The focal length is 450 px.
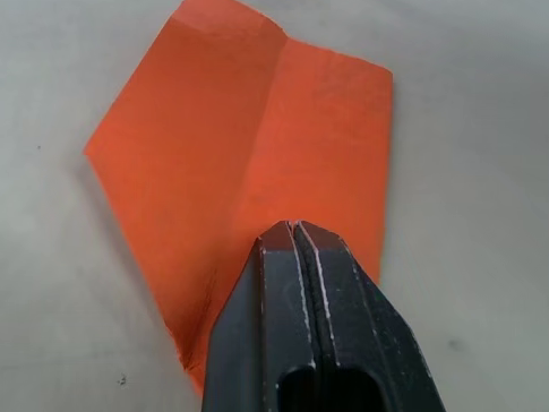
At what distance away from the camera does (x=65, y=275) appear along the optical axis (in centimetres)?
9.4

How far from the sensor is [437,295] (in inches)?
4.28

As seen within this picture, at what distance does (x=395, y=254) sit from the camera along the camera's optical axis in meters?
0.11

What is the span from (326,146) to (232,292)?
0.203 feet

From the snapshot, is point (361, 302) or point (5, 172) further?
point (5, 172)

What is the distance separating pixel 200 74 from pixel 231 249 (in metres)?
0.06

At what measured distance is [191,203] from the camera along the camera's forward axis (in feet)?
0.33

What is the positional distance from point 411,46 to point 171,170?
0.11 meters

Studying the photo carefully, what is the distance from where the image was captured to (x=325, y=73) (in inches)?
5.53

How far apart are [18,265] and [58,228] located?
0.037ft

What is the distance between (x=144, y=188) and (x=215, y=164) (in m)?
0.02

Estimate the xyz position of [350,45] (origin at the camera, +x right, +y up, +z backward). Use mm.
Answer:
(27, 57, -160)

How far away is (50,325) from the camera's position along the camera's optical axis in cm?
8.8

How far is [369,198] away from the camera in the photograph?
11.6 cm

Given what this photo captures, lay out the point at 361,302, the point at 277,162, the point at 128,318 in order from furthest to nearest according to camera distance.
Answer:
the point at 277,162 → the point at 128,318 → the point at 361,302

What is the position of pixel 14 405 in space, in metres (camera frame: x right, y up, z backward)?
(-0.048, -0.037, -0.079)

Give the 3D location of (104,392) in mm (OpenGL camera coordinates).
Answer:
(-32, -35, -82)

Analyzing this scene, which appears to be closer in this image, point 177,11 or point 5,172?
point 5,172

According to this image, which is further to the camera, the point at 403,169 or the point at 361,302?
the point at 403,169

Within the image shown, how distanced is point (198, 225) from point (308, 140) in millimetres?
41

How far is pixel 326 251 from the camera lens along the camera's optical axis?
7.5cm

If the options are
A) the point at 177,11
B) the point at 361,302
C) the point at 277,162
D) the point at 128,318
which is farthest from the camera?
the point at 177,11

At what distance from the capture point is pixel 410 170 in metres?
0.13
